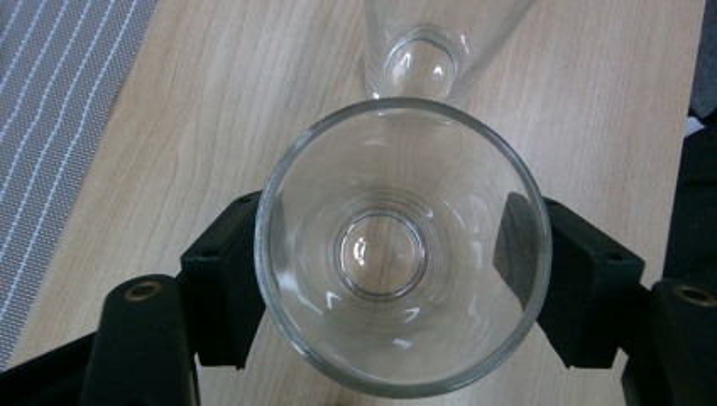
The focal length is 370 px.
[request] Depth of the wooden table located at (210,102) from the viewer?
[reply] Around 20.0 centimetres
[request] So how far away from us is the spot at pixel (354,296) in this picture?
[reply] Around 17.5 centimetres
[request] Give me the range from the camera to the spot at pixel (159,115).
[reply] Around 19.9 centimetres
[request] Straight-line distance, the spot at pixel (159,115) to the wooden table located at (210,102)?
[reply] Around 2.9 centimetres
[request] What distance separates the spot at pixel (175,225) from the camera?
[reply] Around 18.9 centimetres
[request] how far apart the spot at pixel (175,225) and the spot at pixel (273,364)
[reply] Around 8.6 centimetres
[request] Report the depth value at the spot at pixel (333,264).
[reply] Around 17.3 centimetres
